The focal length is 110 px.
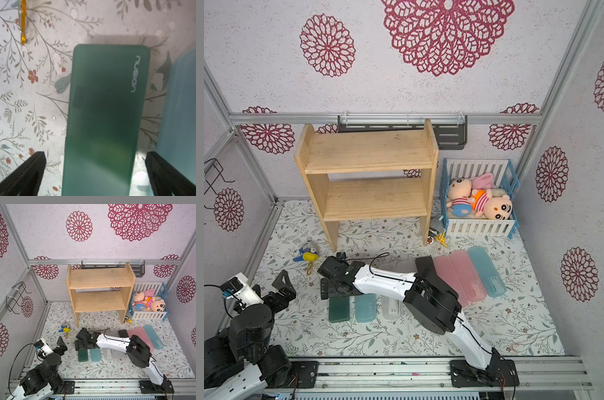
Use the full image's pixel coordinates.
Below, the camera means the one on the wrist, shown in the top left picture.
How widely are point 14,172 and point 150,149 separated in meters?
0.12

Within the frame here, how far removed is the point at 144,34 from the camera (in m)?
0.11

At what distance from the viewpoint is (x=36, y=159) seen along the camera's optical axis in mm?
86

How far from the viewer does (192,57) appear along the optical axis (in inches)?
3.87

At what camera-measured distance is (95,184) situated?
4.60 inches

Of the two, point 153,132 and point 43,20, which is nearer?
point 153,132

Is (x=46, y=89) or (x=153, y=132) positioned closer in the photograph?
(x=153, y=132)

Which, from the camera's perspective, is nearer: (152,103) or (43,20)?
(152,103)

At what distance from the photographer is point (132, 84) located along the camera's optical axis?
97 millimetres

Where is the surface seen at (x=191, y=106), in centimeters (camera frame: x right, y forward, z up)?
(8.5, 10.2, -0.7)

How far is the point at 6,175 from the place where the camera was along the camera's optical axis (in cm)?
18.7

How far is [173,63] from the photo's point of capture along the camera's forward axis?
10.3 centimetres

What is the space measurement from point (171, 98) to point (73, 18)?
13.4cm

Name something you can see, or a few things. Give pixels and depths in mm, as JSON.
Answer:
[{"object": "green case", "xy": [102, 110], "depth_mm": 106}]

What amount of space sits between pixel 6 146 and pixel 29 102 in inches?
3.58

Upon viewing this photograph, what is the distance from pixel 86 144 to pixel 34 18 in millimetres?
165

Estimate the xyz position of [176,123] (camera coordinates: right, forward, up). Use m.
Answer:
(0.075, 0.107, -0.023)

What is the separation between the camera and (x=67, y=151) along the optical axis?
0.12 metres
